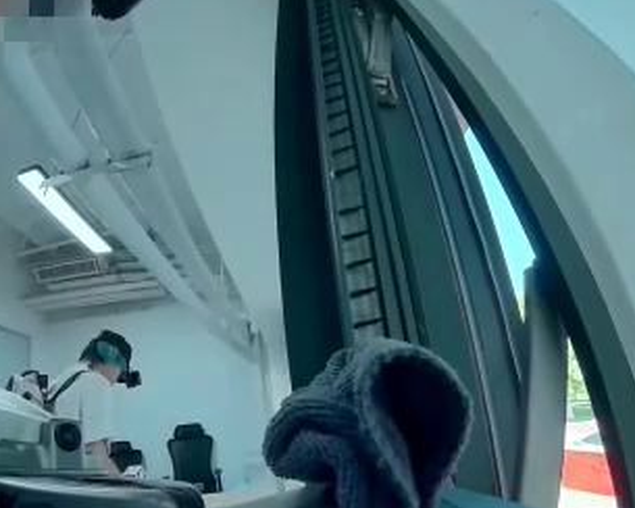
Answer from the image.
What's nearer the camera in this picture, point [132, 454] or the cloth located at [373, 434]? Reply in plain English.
The cloth located at [373, 434] is nearer.

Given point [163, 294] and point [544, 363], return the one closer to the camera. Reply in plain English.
Point [544, 363] is closest.

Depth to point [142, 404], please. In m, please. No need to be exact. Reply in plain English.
Maybe 3.2 m.

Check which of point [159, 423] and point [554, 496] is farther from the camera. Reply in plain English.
Point [159, 423] is deeper.

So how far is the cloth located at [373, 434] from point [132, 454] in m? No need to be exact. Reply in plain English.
Looks like 4.1 m.

